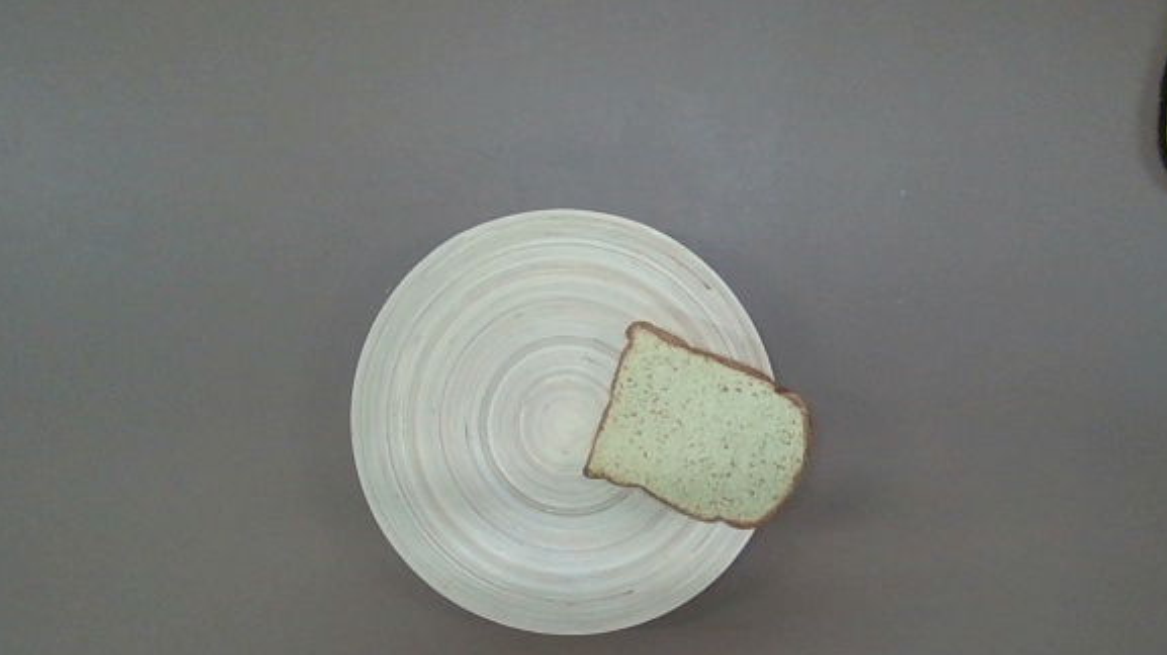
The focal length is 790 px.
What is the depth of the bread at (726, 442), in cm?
54.0
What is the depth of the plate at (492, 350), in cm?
55.9
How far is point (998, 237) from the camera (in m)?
0.552
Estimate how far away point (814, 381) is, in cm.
57.6
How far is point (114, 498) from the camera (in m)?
0.599
